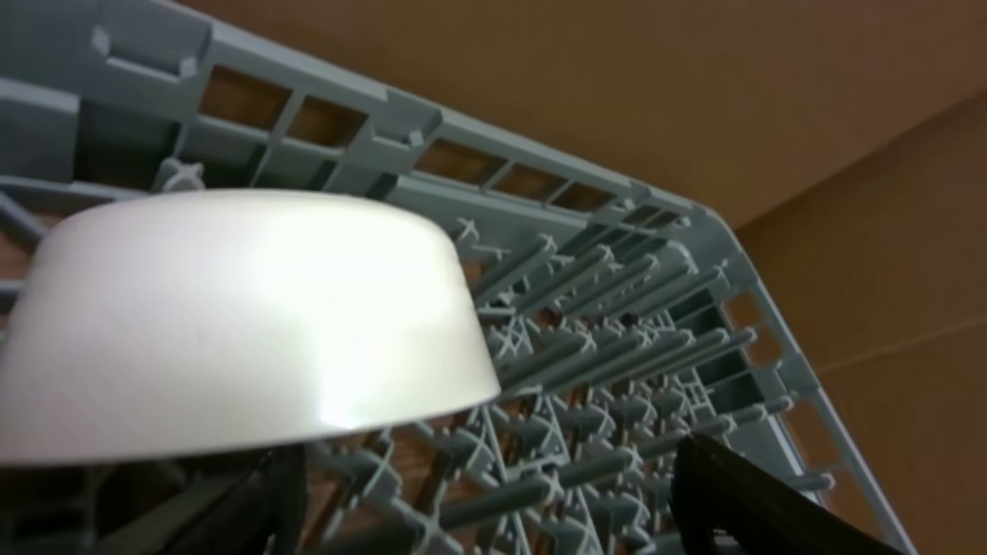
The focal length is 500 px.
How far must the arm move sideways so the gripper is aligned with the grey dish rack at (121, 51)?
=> 11.7 centimetres to the left
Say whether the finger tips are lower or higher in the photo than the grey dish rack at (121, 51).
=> lower
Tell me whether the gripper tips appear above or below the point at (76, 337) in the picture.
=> below
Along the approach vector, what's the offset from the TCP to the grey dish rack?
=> 9.9 centimetres
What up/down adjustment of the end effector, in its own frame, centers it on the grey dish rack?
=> 7.0 centimetres up
